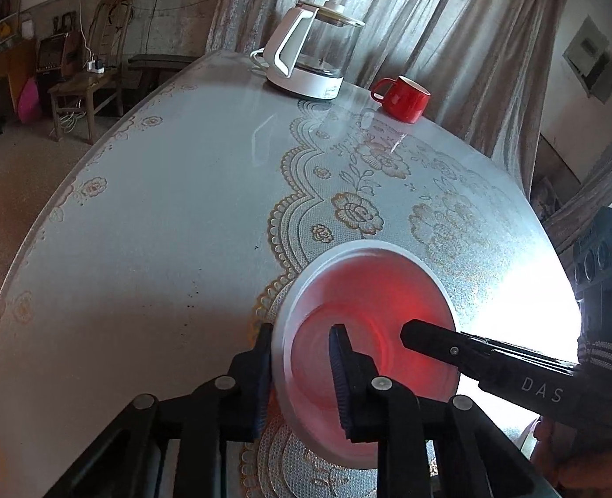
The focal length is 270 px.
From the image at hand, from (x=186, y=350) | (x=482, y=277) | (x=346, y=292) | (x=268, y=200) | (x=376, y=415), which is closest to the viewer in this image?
(x=376, y=415)

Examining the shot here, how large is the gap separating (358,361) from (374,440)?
0.106 feet

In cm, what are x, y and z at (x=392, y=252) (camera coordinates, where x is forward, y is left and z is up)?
(15.4, -5.1, -0.2)

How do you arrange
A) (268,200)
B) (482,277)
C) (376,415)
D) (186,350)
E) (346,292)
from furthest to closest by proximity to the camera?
(482,277) → (268,200) → (346,292) → (186,350) → (376,415)

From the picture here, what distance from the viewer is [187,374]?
0.445 feet

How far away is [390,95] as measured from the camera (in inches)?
19.39

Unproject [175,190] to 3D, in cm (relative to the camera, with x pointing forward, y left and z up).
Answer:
(21.1, 11.3, 5.2)

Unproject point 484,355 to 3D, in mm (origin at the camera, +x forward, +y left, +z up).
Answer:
(98, -83, -48)

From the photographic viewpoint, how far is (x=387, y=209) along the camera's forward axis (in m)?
0.294

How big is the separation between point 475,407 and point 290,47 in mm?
455

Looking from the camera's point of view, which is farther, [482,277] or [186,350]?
[482,277]

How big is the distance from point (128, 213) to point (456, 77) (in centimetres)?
182.8

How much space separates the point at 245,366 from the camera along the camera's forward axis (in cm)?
8.9

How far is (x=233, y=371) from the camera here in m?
0.086

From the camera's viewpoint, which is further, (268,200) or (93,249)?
(268,200)

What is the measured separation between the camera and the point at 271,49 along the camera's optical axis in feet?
1.011

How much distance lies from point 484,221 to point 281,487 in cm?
46.2

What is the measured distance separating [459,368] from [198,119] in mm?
351

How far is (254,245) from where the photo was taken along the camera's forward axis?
206 millimetres

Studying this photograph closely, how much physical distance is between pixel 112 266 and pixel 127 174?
0.329 feet

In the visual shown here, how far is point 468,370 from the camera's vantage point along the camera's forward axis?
0.105 m

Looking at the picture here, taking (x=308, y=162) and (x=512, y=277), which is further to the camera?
(x=512, y=277)

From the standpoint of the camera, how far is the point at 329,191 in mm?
277
